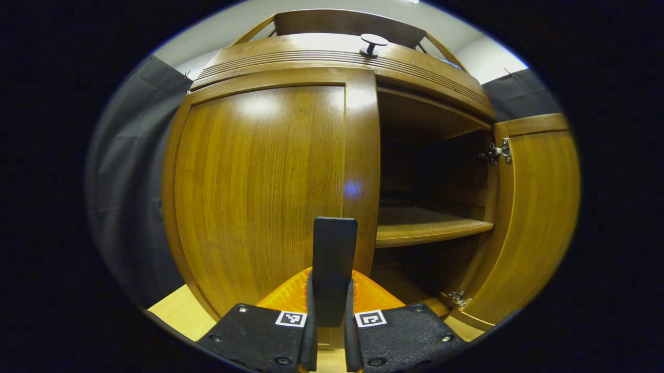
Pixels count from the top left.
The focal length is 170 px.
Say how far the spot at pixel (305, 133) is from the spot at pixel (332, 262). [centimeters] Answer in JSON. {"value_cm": 13.2}
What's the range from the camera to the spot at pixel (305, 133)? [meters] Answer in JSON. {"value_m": 0.153}
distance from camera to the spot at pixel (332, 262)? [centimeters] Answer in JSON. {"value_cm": 10.4}
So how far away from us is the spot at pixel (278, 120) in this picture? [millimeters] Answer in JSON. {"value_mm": 151}
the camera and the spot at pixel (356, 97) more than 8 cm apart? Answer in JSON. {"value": true}
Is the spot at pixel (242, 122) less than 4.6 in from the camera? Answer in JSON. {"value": false}
